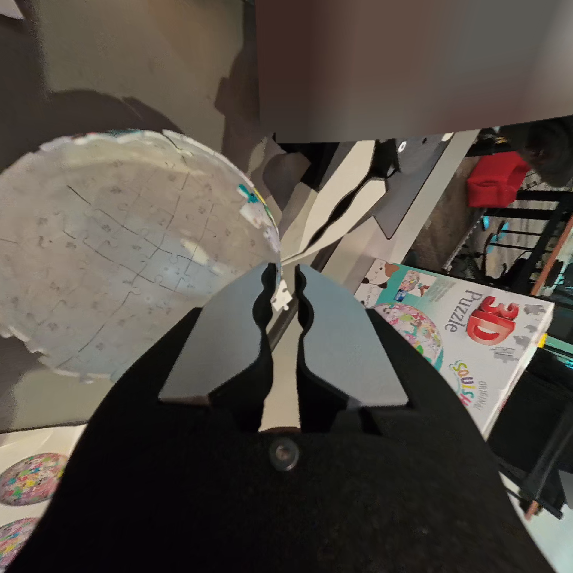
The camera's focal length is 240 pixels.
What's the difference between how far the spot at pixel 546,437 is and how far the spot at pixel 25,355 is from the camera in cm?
approx. 74.9 cm
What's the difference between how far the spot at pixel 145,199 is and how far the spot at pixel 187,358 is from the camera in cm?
approx. 6.6 cm
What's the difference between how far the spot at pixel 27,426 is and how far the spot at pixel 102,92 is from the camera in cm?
approx. 2.9 cm
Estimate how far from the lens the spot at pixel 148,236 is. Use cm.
approx. 15.5 cm
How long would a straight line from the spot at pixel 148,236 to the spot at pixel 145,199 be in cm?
approx. 2.5 cm
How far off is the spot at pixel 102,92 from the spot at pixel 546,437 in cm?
approx. 149.9 cm
